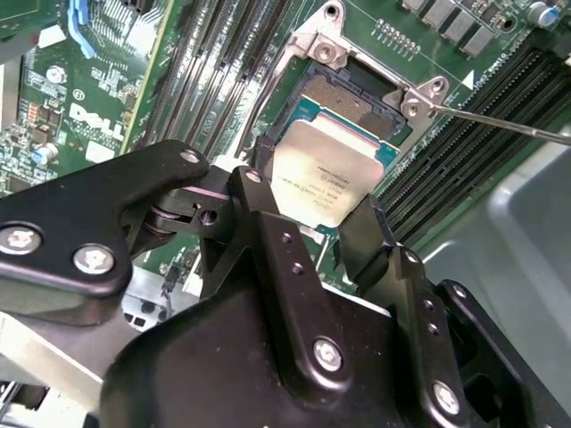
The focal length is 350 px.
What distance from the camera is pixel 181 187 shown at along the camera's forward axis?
0.10m

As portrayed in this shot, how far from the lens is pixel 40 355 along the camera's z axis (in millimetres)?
58

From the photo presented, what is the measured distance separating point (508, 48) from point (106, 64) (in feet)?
0.56

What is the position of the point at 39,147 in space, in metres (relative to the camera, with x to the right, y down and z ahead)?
(-0.125, -0.033, 0.179)

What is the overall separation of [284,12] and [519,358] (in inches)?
5.57

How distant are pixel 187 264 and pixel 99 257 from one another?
0.17 m

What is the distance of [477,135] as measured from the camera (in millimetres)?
164

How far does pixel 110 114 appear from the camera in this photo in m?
0.17

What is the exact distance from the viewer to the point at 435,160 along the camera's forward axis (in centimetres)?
17.5

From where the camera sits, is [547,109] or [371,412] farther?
[547,109]

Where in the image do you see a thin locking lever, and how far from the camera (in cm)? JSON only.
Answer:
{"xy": [500, 124], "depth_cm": 12.1}

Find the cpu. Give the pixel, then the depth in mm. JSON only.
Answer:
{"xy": [325, 169], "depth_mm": 143}

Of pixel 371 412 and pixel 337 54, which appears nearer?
pixel 371 412

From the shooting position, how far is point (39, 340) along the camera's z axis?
5.7 cm

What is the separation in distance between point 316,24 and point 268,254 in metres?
0.10

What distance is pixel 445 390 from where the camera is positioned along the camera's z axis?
0.231ft

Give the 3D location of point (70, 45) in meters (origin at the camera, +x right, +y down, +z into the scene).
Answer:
(-0.092, -0.072, 0.150)

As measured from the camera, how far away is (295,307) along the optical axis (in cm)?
6.9
